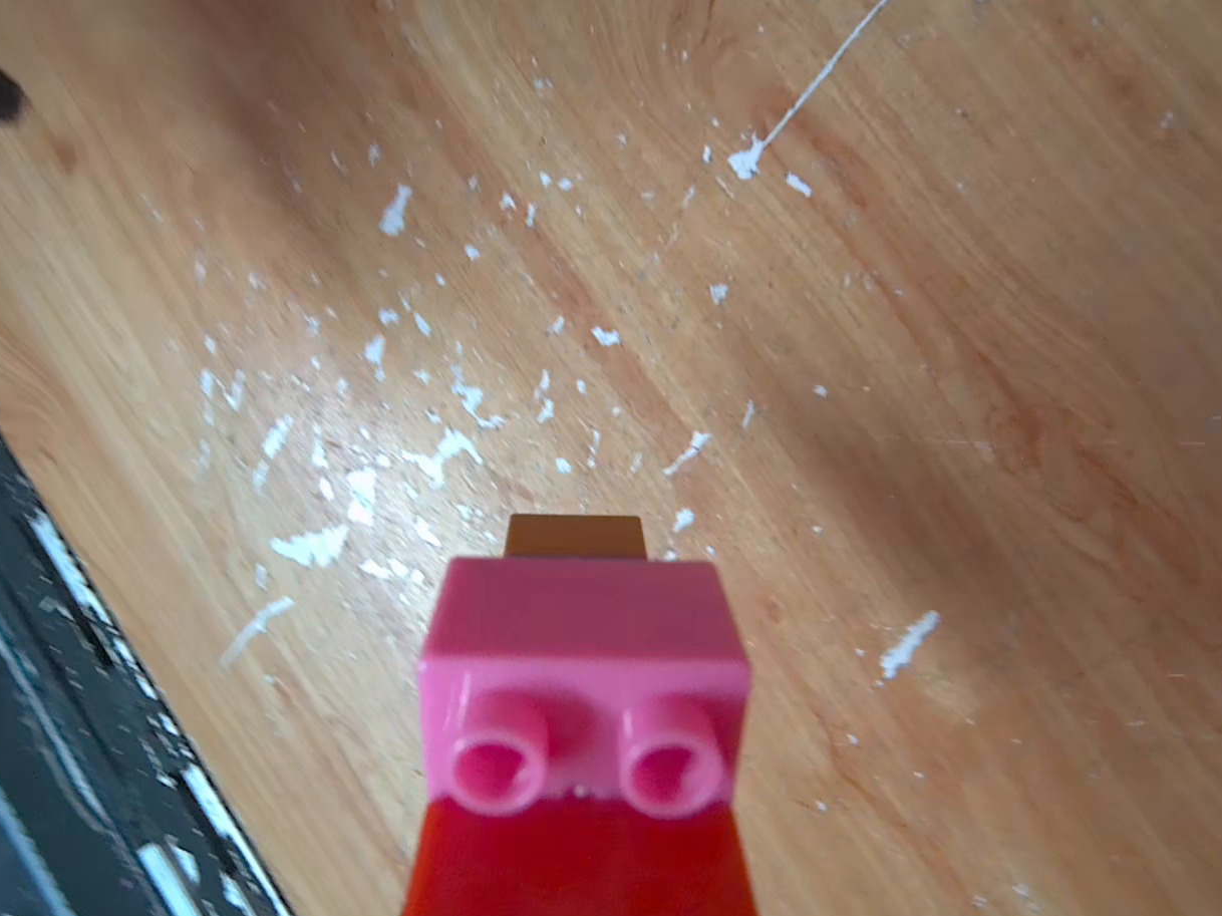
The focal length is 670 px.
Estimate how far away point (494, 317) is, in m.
0.27
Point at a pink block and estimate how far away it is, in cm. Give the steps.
Location: (585, 665)
Edges: (419, 684), (749, 690)
Size in the image = √((749 − 419)² + (690 − 684)²) = 330 px
Real size ≈ 3.4 cm
Distance from the camera = focal length × real size ÷ size in the image = 670 × 3.4 ÷ 330 = 6.9 cm
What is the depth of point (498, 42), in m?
0.26
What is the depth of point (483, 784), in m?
0.07
